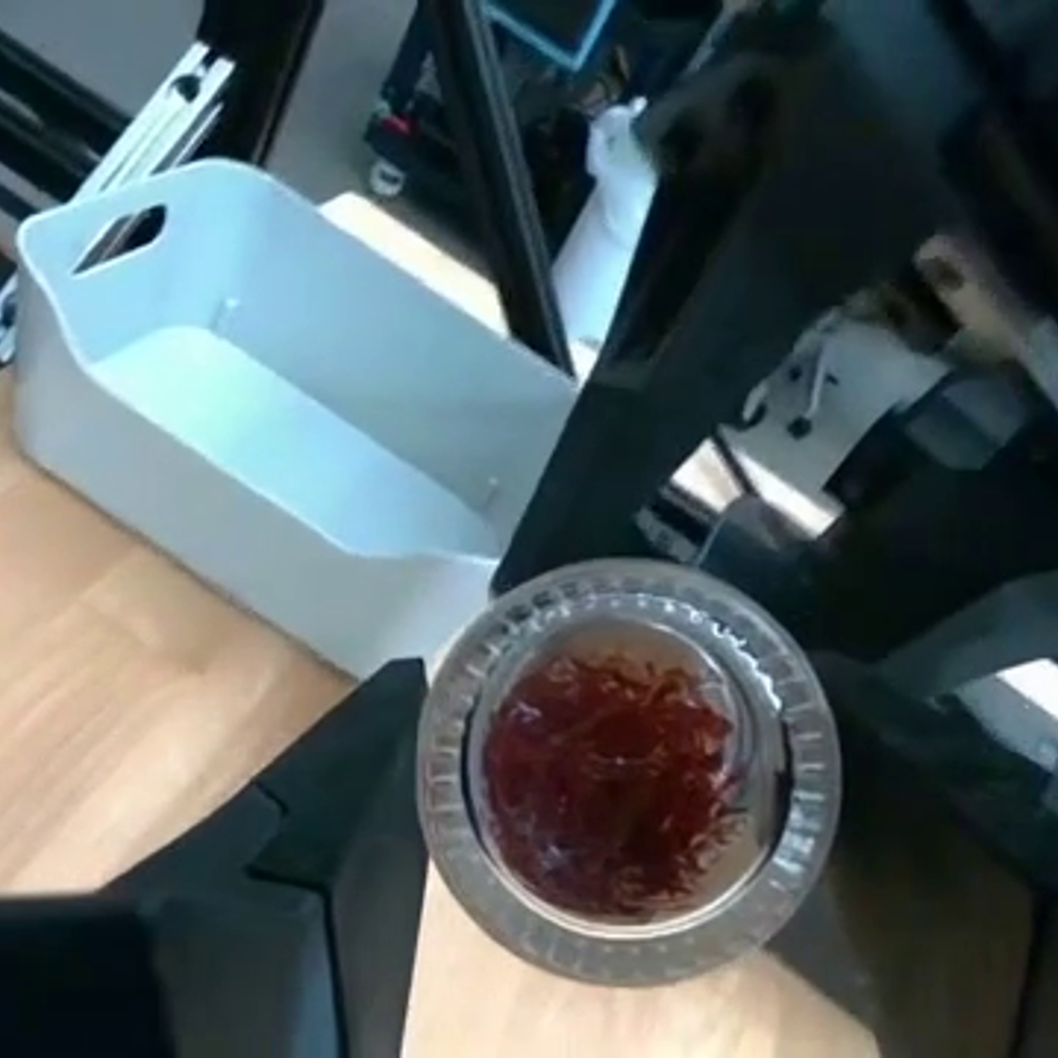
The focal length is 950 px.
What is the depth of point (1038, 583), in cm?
13.5
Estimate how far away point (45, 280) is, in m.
0.289
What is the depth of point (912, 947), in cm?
7.2
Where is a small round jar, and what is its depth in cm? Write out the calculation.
Location: (624, 721)
Edges: (628, 562), (628, 983)
Apparent size = 983 - 562 = 421 px
Actual size ~ 3.7 cm
Depth = focal length * actual size / apparent size = 950 * 3.7 / 421 = 8.3 cm
